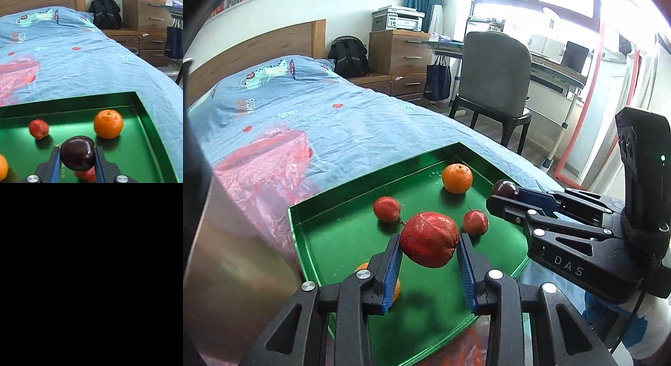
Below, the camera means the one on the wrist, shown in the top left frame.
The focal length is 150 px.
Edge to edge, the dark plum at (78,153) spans 3 cm.
